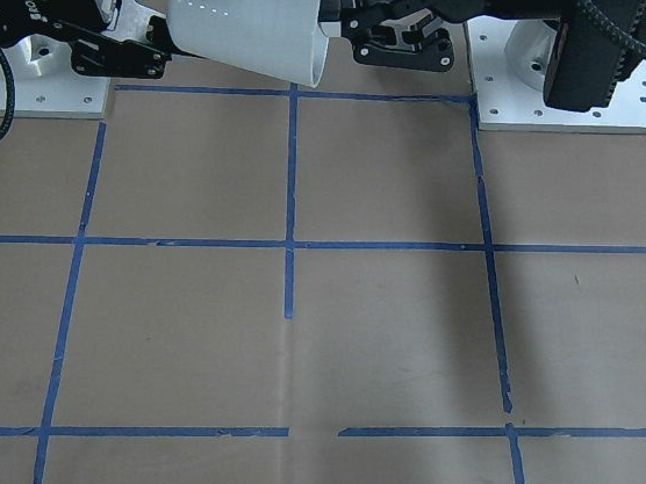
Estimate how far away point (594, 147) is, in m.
1.070
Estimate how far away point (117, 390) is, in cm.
86.5
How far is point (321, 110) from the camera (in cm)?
108.1
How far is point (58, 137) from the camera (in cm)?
103.7
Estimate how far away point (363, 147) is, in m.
1.045
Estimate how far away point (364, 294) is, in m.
0.941
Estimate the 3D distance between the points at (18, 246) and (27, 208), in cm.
5.9
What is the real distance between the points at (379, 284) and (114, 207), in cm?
33.8
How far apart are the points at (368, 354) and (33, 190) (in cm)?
46.2
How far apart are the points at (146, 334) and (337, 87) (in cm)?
43.7
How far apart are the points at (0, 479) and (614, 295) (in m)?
0.701
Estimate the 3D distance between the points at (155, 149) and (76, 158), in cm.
9.9
